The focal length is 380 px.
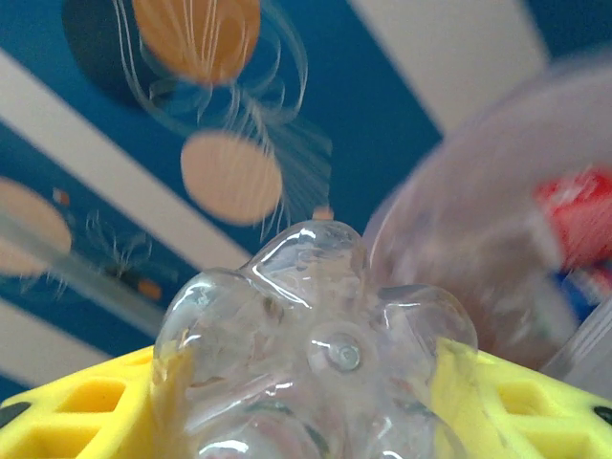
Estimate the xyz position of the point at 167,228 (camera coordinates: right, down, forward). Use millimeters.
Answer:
(-257, -3, 709)

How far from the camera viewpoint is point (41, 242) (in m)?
0.826

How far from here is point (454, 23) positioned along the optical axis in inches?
14.96

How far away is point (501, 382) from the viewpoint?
72 millimetres

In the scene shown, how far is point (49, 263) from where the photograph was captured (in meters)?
0.821

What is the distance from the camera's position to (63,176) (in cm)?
66.9

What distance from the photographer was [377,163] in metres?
0.516

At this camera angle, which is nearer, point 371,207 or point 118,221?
point 371,207

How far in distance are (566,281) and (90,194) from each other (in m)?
0.727

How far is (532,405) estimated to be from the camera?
0.221 feet

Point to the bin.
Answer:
(478, 258)

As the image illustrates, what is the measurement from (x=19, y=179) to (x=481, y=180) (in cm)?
78.7

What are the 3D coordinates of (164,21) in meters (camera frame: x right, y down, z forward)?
(-0.165, -0.247, 0.442)

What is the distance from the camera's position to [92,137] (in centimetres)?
59.2

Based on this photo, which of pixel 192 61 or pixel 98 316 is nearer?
pixel 192 61

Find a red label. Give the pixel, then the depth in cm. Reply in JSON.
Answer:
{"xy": [579, 215], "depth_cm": 23.8}

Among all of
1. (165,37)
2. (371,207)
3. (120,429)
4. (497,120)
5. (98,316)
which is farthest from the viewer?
(98,316)

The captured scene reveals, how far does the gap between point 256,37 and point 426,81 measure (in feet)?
0.661

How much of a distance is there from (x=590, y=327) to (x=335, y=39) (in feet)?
1.176
